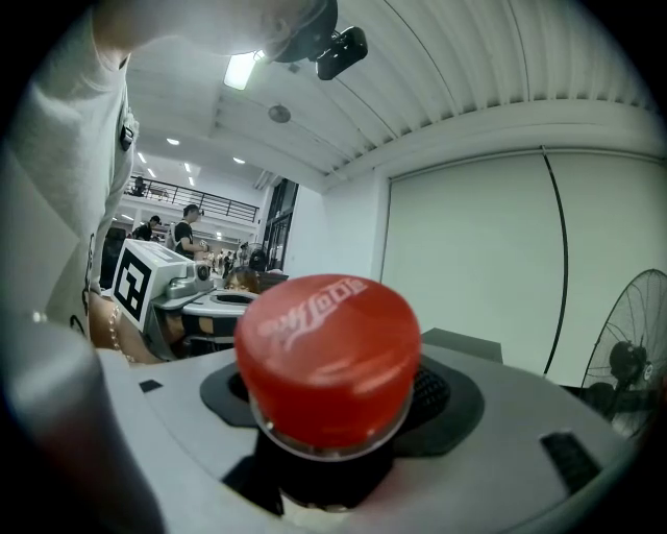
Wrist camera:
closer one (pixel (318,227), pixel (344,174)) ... Pixel (344,174).
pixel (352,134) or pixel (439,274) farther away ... Pixel (352,134).
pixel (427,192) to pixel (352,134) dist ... 3.5 feet.
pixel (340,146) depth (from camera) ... 5.7 feet.
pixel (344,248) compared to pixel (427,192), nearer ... Pixel (427,192).
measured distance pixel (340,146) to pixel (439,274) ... 6.2 feet.
